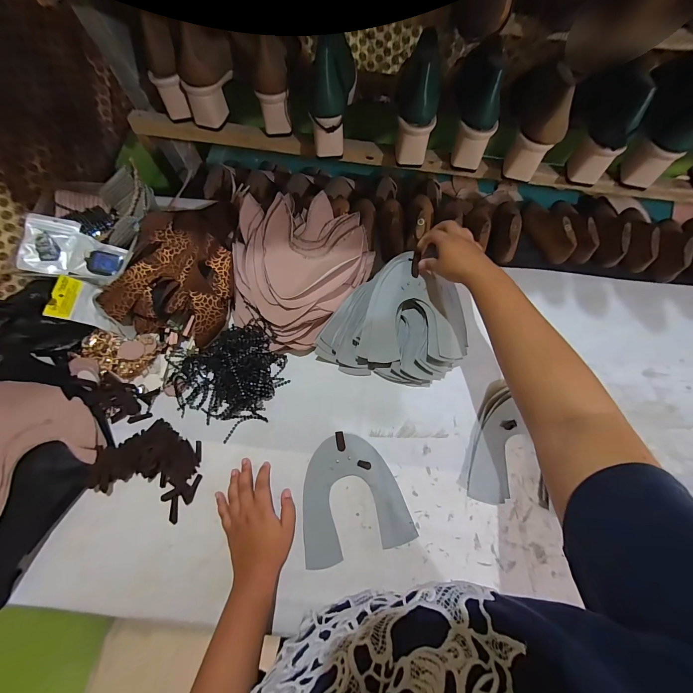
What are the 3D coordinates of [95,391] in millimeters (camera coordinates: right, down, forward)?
(-391, 70, 484)

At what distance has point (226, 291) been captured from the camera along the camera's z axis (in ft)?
1.693

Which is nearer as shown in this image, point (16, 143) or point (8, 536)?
point (8, 536)

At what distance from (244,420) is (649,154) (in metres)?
0.730

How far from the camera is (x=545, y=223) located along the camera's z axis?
55.1cm

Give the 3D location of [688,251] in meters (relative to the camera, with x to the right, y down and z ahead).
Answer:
(0.570, -0.158, 0.517)

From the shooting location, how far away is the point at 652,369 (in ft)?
1.648

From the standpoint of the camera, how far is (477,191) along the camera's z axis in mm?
806

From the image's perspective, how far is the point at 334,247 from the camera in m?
0.528

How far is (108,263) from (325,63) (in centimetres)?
46.4

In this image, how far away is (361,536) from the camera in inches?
17.03

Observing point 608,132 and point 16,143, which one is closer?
point 608,132

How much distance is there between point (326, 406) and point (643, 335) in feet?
1.821

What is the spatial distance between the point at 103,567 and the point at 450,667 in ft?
1.533

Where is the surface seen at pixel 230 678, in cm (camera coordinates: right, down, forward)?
(-11.6, 33.3, 31.1)

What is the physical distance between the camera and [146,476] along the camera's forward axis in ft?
1.482

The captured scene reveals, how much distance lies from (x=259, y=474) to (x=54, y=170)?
0.736 m

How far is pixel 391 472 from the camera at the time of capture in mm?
457

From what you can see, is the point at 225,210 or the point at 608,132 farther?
the point at 225,210

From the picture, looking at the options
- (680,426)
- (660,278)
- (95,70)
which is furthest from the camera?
(95,70)

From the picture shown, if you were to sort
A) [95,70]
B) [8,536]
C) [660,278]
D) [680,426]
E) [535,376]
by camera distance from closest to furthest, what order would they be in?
[535,376] < [8,536] < [680,426] < [660,278] < [95,70]

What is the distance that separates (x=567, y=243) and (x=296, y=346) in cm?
49.7

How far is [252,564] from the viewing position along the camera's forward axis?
38.5cm
